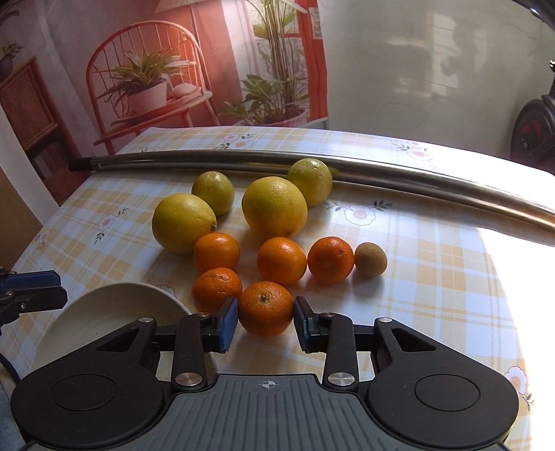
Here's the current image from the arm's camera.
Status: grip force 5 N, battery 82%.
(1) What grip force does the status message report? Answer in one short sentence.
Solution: The grip force is 5 N.
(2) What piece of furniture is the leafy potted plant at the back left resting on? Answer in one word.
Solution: Chair
(3) Is the point at (219, 153) nearer the camera than the point at (270, 288) is? (yes/no)
Solution: no
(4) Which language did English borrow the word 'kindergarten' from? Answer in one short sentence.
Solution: English borrowed it from German.
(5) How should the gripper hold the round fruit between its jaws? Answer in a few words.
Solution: Gently, without squeezing hard
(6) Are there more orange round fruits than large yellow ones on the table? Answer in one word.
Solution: Yes
